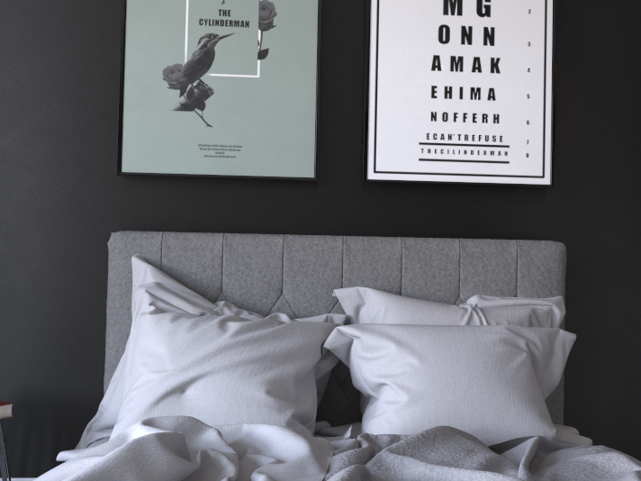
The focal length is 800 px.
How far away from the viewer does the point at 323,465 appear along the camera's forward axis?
1.88 meters

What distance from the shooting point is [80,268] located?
3237 millimetres

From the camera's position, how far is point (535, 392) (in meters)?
2.55

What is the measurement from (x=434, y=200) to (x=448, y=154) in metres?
0.20

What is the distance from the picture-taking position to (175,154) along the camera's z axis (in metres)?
3.20

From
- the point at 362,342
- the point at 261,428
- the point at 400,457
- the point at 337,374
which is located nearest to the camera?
the point at 400,457

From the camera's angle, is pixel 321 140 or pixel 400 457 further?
pixel 321 140

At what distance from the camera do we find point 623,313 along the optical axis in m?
3.27

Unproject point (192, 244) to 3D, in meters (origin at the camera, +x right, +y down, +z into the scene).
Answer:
(-0.49, 0.02, 3.09)

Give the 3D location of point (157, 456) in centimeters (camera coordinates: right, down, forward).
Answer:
(-34, 45, 170)

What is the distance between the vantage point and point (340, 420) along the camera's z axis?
10.0 ft

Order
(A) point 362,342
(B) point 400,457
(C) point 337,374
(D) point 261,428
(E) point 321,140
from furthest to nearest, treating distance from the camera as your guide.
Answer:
(E) point 321,140, (C) point 337,374, (A) point 362,342, (D) point 261,428, (B) point 400,457

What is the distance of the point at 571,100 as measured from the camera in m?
3.29

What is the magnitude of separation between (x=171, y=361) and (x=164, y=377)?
61 millimetres

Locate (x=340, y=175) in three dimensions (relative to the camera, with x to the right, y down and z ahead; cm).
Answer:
(8, -27, 327)

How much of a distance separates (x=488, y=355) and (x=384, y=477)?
80 cm

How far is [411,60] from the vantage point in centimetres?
323

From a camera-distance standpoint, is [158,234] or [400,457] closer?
[400,457]

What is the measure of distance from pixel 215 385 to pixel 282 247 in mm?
765

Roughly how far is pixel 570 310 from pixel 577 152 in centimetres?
66

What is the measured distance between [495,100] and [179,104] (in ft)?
4.19

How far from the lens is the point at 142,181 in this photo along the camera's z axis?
3.25 metres
